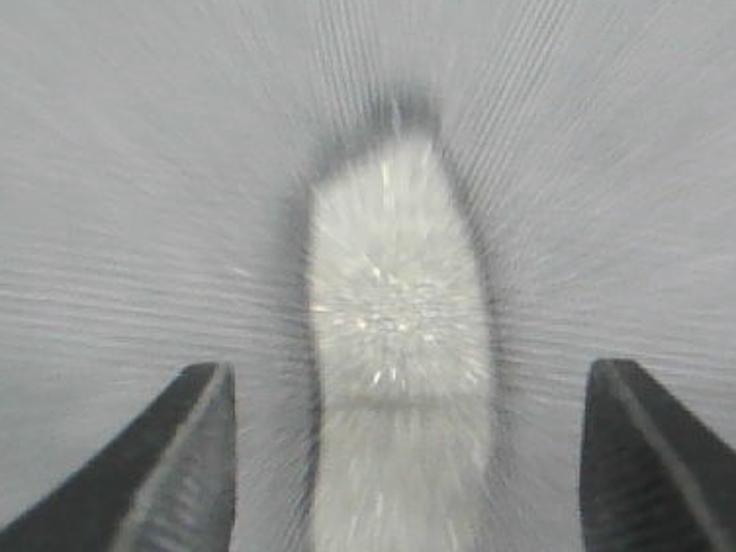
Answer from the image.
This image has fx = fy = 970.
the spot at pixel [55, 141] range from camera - 20.7 cm
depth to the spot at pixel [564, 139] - 20.5 cm
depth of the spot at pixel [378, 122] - 20.5 cm
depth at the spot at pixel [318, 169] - 20.7 cm
